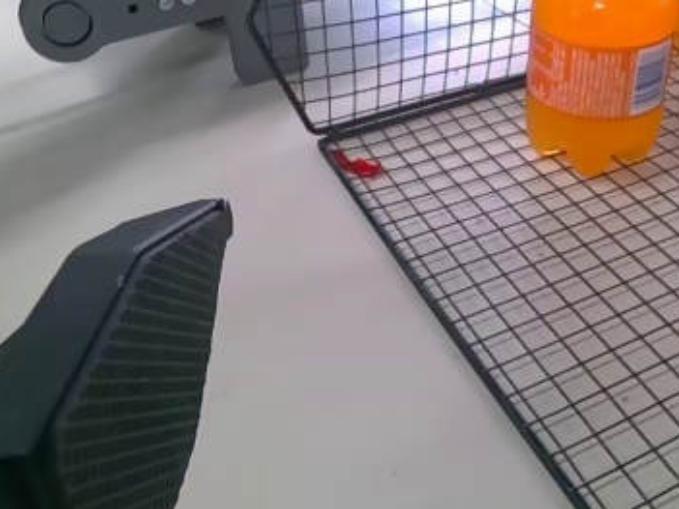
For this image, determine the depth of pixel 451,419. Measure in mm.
Roughly 247 millimeters.

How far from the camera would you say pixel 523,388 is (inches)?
Pixel 523,388 sits about 9.9 inches away.

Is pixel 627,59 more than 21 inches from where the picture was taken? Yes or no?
no

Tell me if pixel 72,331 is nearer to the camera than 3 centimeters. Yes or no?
no

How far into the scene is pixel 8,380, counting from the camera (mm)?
65 millimeters from the camera.

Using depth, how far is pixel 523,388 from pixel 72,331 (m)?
Approximately 0.206 meters.

